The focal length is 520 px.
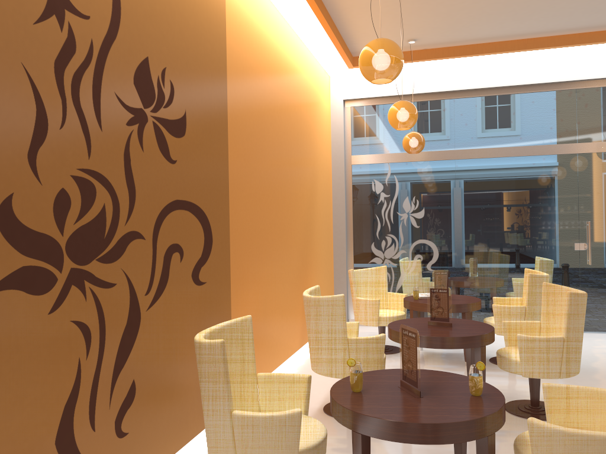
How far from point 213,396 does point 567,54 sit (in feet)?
23.1

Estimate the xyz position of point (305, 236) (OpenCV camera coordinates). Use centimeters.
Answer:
(3, 11, 653)

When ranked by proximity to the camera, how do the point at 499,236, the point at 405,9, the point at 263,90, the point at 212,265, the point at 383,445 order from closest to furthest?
the point at 383,445 < the point at 212,265 < the point at 263,90 < the point at 405,9 < the point at 499,236

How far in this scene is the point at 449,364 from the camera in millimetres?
5771

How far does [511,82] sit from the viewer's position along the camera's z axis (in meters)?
7.45

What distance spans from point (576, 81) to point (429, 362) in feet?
14.8

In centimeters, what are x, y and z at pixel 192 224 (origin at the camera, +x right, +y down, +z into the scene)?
(-77, -1, 364)

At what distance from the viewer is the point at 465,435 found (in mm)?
2284

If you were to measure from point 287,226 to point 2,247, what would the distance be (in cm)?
387

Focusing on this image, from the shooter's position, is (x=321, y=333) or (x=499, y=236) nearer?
(x=321, y=333)

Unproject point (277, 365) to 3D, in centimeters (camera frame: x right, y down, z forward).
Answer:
(-26, 143, 540)

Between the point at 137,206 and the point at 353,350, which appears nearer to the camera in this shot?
the point at 137,206

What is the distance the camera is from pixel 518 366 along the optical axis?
4108 mm

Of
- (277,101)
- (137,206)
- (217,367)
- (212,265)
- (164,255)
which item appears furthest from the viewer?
(277,101)

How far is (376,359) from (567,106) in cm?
526

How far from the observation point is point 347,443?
3.71 m

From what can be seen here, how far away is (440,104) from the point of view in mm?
7791

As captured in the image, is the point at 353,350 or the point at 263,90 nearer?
the point at 353,350

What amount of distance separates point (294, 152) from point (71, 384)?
4.14 metres

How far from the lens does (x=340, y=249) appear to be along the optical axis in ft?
26.6

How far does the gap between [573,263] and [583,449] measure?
582 cm

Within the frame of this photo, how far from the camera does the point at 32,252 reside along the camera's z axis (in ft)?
7.33

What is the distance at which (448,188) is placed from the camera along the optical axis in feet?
25.5
